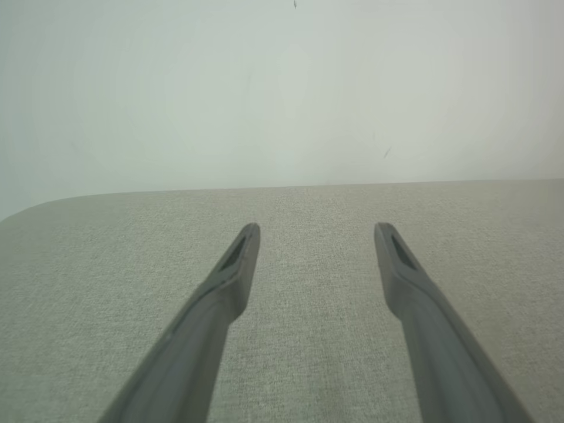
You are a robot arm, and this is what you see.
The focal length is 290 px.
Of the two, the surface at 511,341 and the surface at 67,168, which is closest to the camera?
The surface at 511,341.

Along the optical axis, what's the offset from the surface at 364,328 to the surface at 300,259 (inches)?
~2.6 inches.

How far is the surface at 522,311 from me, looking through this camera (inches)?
~7.6 inches.

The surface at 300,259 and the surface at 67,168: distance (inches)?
~21.3 inches.

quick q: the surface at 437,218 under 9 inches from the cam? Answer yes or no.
No.

